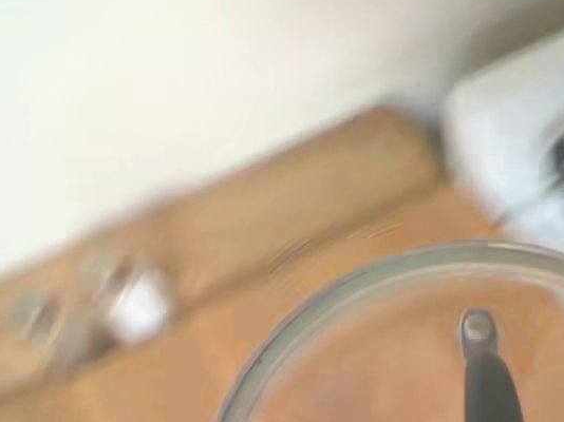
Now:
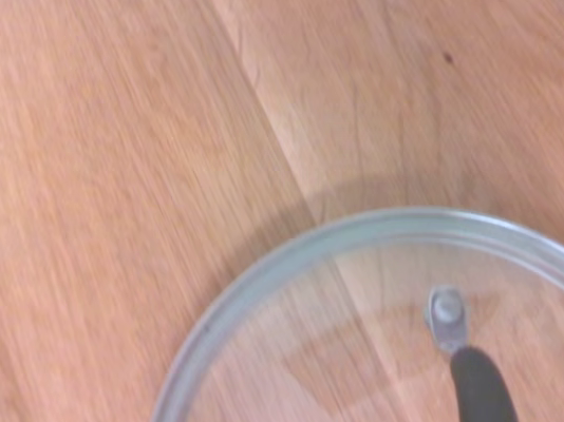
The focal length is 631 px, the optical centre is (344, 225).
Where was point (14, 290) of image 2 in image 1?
out of view
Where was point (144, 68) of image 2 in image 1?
out of view
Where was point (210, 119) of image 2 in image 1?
out of view
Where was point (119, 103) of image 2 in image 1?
out of view
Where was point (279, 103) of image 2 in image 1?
out of view
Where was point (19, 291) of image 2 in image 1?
out of view
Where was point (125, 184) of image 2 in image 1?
out of view
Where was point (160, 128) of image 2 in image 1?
out of view
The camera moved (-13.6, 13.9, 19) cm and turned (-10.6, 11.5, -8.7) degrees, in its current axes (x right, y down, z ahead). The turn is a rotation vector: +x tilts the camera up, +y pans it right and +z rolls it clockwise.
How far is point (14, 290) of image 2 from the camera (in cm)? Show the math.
Same point in image 1: out of view, so can't triangulate
Depth by eye ~ 20.4 cm
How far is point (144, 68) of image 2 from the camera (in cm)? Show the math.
Same point in image 1: out of view, so can't triangulate
Depth by eye ~ 23.6 cm
